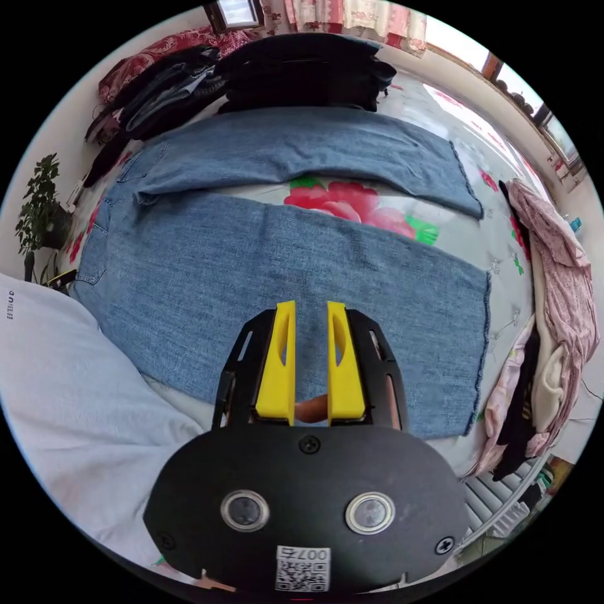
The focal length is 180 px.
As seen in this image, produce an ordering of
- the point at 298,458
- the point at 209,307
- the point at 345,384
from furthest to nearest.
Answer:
the point at 209,307 → the point at 345,384 → the point at 298,458

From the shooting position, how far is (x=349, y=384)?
68 millimetres

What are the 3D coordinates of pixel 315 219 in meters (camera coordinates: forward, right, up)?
(0.216, 0.017, 0.116)

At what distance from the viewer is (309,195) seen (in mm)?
228

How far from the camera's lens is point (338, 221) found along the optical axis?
215 mm

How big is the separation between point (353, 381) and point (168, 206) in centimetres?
38.0

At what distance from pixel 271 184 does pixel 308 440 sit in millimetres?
306

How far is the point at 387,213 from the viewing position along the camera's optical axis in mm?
223

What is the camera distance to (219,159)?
0.771 ft

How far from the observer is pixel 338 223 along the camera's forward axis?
215 millimetres

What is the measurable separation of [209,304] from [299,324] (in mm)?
111

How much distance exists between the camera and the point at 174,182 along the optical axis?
0.212 metres

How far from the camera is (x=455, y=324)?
197 millimetres

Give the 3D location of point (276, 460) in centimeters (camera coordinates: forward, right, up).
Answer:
(4.0, -0.8, -4.5)

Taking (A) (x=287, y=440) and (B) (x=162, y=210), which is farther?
(B) (x=162, y=210)

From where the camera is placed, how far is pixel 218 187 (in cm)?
24.0

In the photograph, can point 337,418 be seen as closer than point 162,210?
Yes

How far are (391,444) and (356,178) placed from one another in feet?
1.065

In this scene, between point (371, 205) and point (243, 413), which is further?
point (371, 205)

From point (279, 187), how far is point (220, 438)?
29.6 centimetres

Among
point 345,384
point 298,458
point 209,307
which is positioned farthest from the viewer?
point 209,307

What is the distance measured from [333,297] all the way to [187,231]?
236 millimetres

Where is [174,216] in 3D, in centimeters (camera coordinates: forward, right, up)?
(23.0, -21.8, 15.5)
